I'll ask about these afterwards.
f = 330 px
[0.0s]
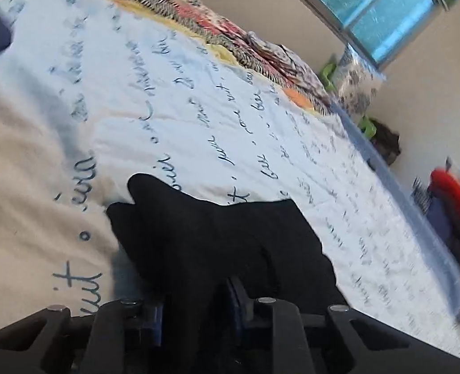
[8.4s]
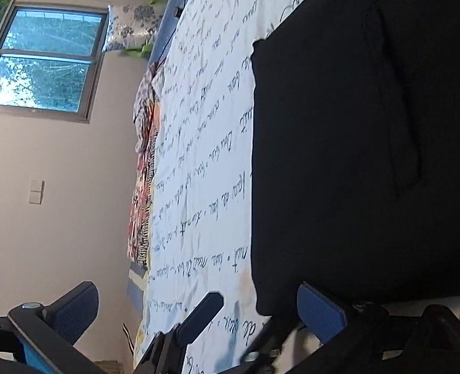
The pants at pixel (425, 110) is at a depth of 130mm.
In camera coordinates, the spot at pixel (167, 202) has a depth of 704mm.
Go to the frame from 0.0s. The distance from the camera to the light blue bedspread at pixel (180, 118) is 298mm.
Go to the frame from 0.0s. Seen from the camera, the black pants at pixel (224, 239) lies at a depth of 168mm.
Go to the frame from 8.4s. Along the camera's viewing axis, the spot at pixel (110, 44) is 2327mm out.
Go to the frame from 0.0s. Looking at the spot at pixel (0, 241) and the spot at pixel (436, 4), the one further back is the spot at pixel (436, 4).
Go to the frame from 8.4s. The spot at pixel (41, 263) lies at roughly 2015mm from the camera.
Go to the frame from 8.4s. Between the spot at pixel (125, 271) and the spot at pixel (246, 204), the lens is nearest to the spot at pixel (246, 204).
